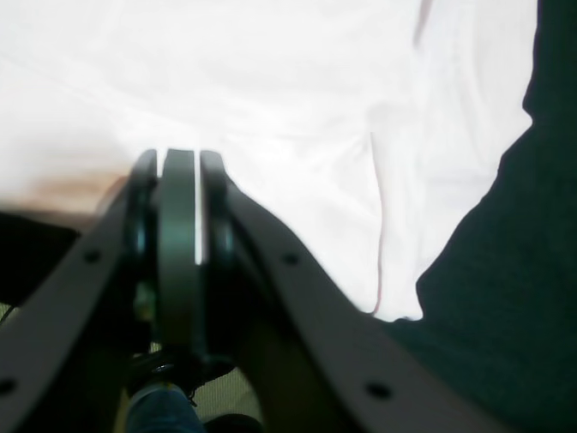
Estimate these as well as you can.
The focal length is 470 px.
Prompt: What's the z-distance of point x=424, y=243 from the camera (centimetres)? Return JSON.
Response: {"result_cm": 20.8}

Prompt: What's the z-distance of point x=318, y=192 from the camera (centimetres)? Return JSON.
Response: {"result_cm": 18.7}

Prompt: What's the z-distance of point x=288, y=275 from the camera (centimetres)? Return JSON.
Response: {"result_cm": 8.1}

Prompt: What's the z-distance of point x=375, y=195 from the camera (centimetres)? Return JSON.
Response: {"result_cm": 19.5}

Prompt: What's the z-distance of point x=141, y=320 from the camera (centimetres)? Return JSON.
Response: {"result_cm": 9.4}

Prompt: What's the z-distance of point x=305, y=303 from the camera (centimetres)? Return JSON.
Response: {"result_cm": 7.5}

